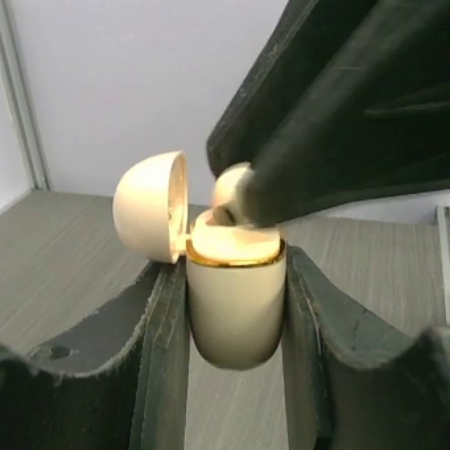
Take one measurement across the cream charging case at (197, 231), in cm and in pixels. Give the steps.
Physical size ≈ 5.1 cm
Edges: (146, 158), (276, 345)
Apparent size = √((276 − 146)² + (345 − 158)²) = 228 px
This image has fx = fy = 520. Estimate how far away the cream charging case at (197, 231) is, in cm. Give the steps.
Depth = focal length × physical size / apparent size = 520 × 5.1 / 228 = 11.6 cm
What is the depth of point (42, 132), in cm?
94.8
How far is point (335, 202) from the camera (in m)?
0.132
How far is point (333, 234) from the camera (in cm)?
76.2
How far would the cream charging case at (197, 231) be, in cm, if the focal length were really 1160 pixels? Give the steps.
Depth = focal length × physical size / apparent size = 1160 × 5.1 / 228 = 25.9 cm
